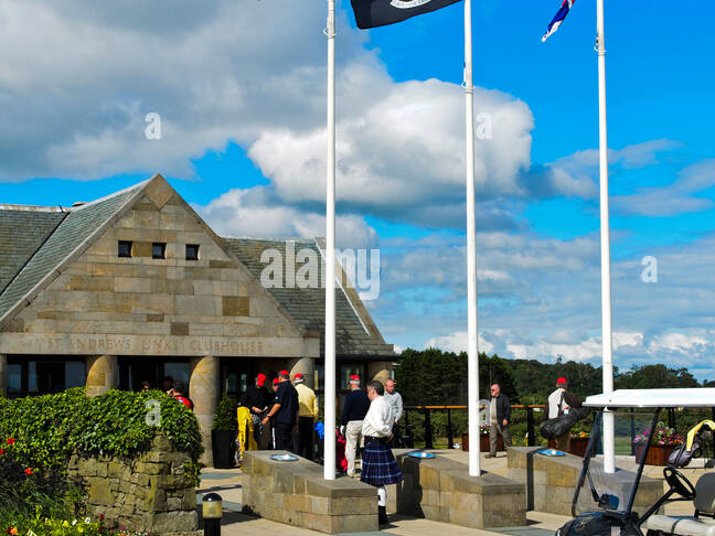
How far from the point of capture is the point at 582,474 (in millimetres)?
11074

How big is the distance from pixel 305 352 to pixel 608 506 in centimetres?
1740

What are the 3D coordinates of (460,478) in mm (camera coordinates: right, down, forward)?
(1538, 3140, 16366)

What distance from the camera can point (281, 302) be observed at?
1217 inches

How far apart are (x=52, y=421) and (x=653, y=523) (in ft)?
27.1

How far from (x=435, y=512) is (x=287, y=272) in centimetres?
1675

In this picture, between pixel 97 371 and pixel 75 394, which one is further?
pixel 97 371

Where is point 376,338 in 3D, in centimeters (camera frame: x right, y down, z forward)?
(54, 200, 3127)

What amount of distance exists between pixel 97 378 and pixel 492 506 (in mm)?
12049

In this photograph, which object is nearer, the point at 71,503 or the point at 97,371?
the point at 71,503

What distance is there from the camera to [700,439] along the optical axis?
75.8ft

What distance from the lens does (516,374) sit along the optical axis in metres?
52.6

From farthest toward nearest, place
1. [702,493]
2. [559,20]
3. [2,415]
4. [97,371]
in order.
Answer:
[97,371] → [559,20] → [2,415] → [702,493]

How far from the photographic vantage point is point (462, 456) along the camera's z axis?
88.2ft

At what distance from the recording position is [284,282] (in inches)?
1277

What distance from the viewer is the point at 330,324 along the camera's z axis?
53.6 ft

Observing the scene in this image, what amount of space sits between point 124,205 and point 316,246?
961 centimetres

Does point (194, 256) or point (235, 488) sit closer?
point (235, 488)

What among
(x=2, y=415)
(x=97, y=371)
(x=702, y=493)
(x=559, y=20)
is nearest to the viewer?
(x=702, y=493)

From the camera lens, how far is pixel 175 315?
26.2 m

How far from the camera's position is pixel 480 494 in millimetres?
15874

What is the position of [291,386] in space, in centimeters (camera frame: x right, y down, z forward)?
(-125, 226, 2084)

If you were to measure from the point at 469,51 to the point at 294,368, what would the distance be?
12288 millimetres
